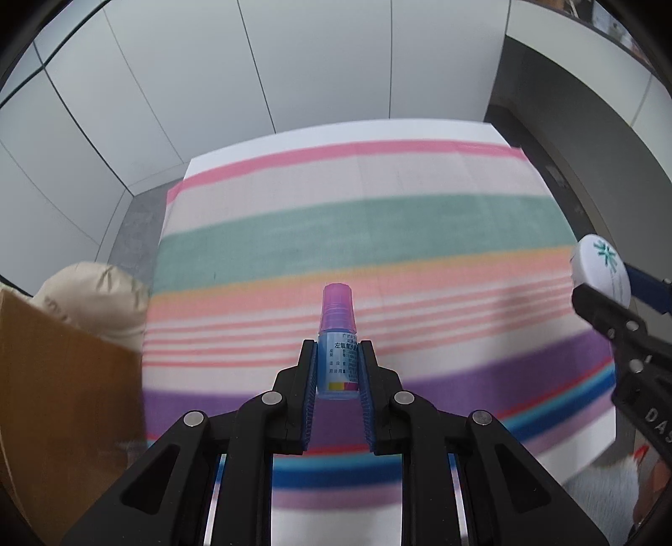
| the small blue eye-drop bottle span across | 18mm |
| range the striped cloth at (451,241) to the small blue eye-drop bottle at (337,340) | 191mm |
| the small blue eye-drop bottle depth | 114mm |
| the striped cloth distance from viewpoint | 247mm |
